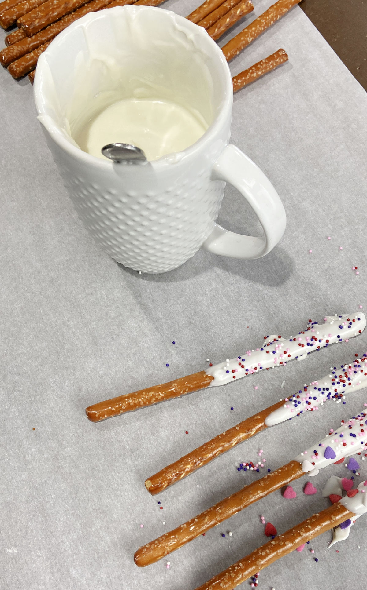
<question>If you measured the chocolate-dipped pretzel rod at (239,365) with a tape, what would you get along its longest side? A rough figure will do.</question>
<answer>Approximately 180 mm</answer>
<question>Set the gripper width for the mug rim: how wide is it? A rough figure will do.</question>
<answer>Approximately 93 mm</answer>
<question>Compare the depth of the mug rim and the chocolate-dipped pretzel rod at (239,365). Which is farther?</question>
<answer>The chocolate-dipped pretzel rod</answer>
